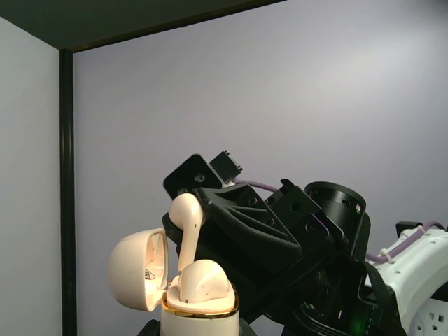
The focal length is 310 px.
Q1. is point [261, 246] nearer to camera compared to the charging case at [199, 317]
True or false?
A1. False.

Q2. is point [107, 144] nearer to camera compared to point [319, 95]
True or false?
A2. False.

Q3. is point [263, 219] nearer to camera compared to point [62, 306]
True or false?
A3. True.

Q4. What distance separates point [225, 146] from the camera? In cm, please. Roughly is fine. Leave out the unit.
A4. 75

